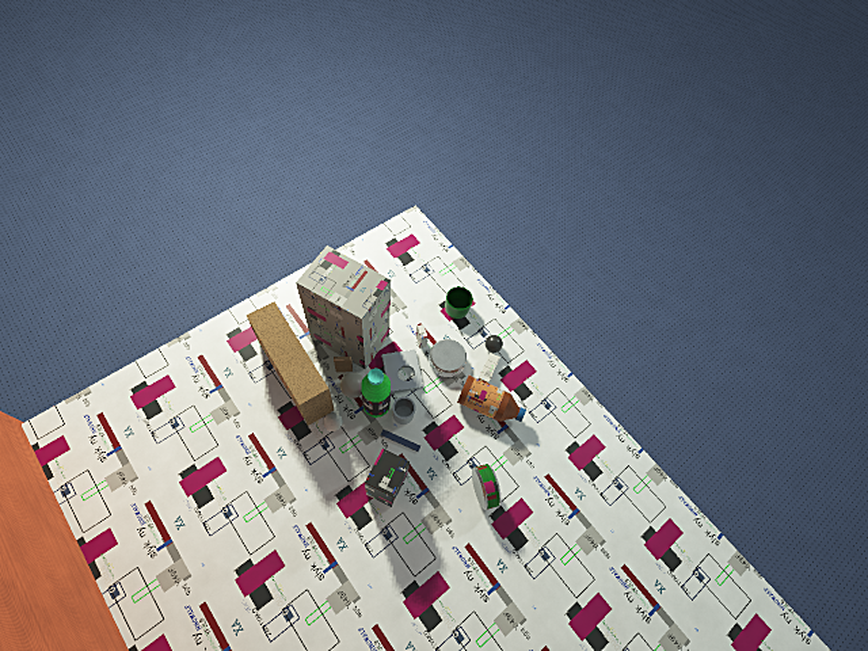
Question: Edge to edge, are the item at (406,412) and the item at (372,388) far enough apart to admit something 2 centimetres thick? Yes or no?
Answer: No.

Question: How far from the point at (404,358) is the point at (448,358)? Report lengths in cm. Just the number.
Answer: 10

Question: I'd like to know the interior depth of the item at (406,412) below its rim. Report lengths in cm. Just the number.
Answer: 4

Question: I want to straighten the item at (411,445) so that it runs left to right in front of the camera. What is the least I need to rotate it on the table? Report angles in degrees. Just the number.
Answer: 23

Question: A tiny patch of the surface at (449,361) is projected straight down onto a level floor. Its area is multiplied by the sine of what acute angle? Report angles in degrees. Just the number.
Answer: 90

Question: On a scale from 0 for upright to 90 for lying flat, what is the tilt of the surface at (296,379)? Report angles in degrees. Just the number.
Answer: 90

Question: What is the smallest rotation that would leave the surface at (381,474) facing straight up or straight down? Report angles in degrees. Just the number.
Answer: 0

